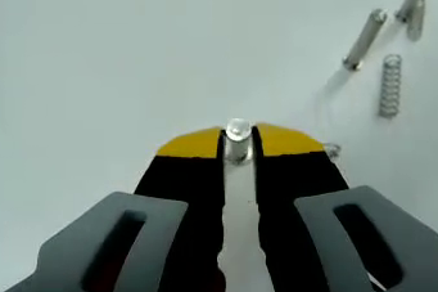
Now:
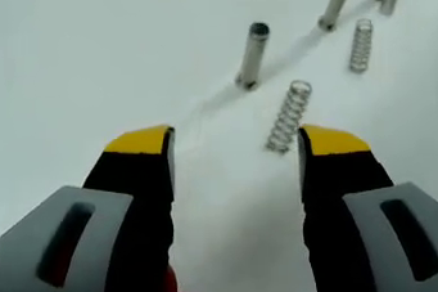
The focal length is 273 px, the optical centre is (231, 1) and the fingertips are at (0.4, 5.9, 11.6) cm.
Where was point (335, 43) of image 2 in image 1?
[362, 83]
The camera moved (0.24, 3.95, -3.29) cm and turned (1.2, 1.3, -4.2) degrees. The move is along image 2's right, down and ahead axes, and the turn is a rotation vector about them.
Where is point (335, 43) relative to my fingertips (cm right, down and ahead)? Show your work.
In image 1: (362, 83)
Lens distortion: too large to triangulate
Estimated depth ~ 22.1 cm
Right of the camera ~ 9.0 cm
Down from the camera ~ 3.6 cm
Offset = (right, down, depth) - fingertips = (9.0, 3.6, 22.1) - (0.4, 5.9, 11.6) = (8.6, -2.3, 10.5) cm
Is that point where the fingertips would close? no
